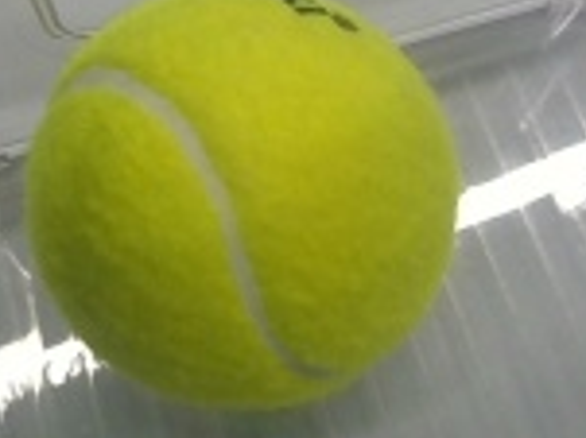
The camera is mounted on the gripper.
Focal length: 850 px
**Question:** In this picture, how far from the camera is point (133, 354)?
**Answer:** 121 millimeters

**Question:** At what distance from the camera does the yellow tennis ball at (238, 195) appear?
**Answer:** 109 millimeters

